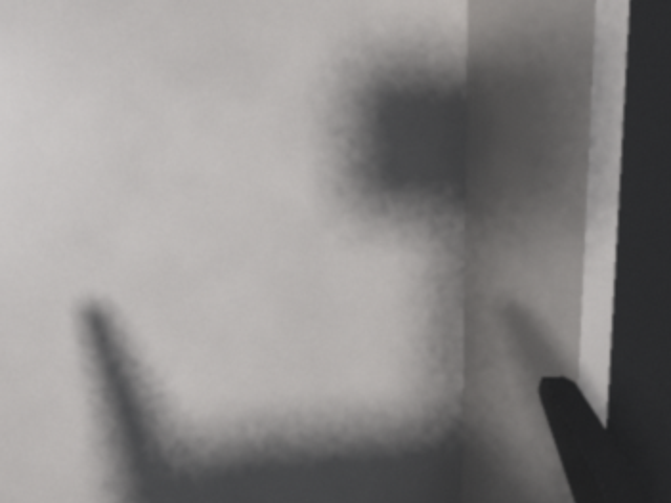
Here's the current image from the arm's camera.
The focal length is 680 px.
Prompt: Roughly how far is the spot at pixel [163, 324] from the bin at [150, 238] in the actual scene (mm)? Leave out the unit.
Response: 25

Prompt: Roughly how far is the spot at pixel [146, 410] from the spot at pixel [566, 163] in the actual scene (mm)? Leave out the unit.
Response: 129

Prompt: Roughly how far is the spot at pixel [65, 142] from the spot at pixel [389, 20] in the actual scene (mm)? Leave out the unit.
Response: 93

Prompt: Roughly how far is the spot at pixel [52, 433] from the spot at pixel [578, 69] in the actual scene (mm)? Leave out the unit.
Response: 162

